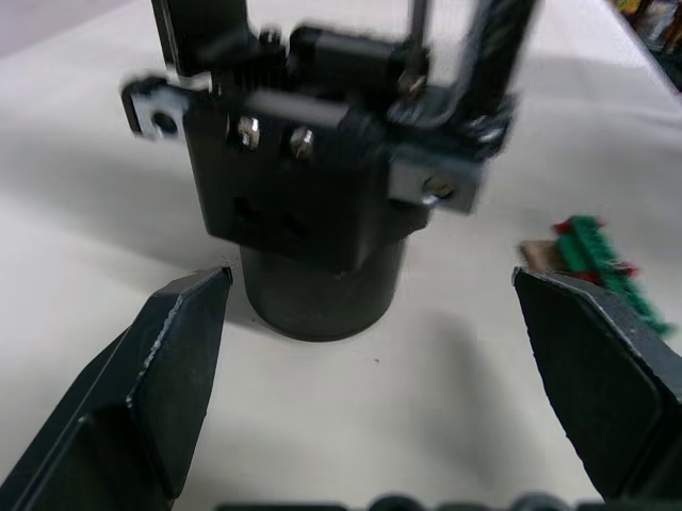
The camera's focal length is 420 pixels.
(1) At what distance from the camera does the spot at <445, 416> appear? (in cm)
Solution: 10.4 cm
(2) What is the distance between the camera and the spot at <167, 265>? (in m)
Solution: 0.134 m
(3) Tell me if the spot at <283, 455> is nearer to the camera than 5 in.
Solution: yes
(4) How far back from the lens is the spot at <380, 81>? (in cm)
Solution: 9.6 cm
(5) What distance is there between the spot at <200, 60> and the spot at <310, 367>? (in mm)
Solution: 80 mm
